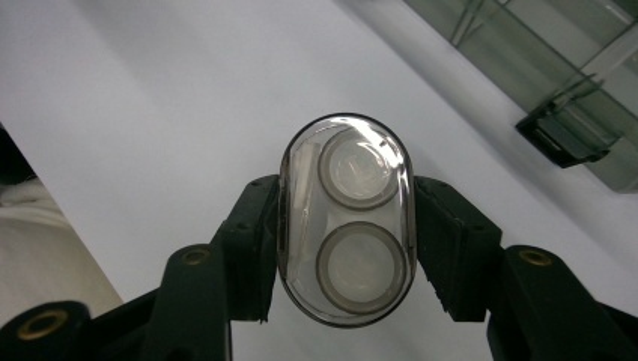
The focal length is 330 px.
The photo places point (224, 143) at a depth of sixteen centimetres.
Measured from the camera, the closer of point (549, 83) and point (486, 62) is point (549, 83).
Between point (348, 188) and point (32, 101), the nearer to the camera turns out to be point (348, 188).
In this image, the depth of point (364, 310) is roughly eight centimetres.
